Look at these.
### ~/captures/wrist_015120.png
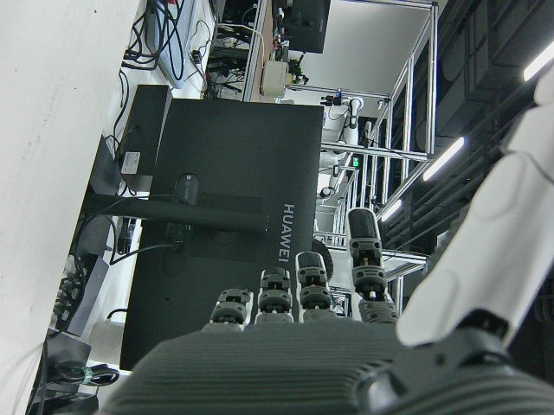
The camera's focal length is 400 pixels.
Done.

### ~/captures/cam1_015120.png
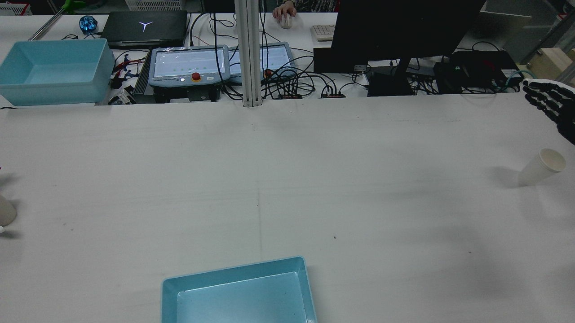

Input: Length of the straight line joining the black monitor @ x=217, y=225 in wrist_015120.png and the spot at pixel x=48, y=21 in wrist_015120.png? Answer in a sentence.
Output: The direct distance between the black monitor @ x=217, y=225 in wrist_015120.png and the spot at pixel x=48, y=21 in wrist_015120.png works out to 35.3 cm.
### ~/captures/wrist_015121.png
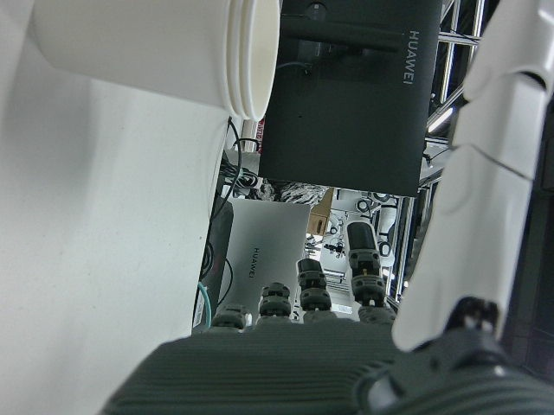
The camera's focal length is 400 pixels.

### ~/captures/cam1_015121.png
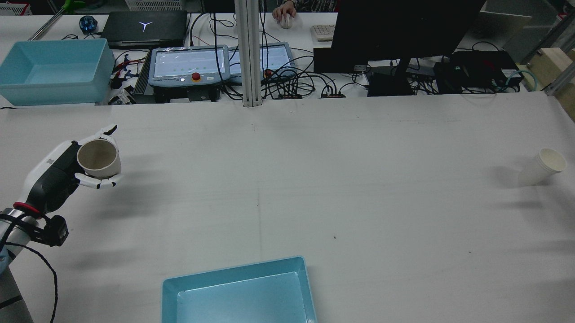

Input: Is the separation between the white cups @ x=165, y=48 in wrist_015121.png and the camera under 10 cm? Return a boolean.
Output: False
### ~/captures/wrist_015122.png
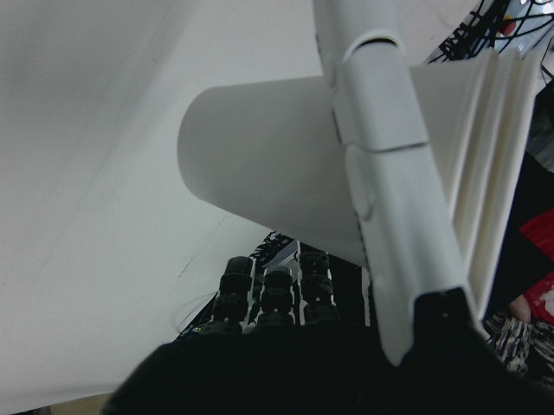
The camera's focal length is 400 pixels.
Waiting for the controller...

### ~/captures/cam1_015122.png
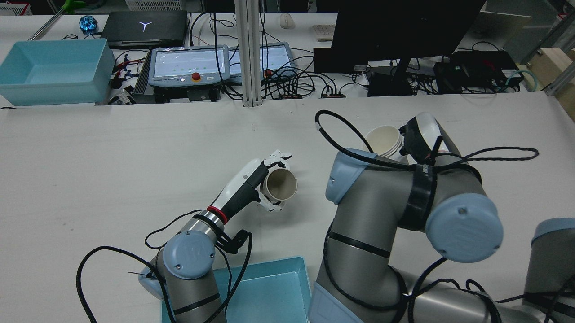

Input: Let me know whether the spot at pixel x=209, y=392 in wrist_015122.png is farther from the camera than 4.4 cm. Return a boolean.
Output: True
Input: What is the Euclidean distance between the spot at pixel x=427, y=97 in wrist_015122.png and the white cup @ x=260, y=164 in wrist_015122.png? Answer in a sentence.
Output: The real-world distance between the spot at pixel x=427, y=97 in wrist_015122.png and the white cup @ x=260, y=164 in wrist_015122.png is approximately 6.5 cm.
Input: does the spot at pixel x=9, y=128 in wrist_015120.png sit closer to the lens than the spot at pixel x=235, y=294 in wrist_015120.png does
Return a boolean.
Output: False
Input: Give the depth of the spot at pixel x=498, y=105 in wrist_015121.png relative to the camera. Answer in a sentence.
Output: The spot at pixel x=498, y=105 in wrist_015121.png is at a depth of 7.7 cm.
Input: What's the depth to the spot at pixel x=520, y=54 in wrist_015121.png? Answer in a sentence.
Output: The spot at pixel x=520, y=54 in wrist_015121.png lies at roughly 7.8 cm from the camera.
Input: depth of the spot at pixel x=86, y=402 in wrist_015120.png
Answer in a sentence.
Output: In camera coordinates, the spot at pixel x=86, y=402 in wrist_015120.png has a depth of 70.8 cm.
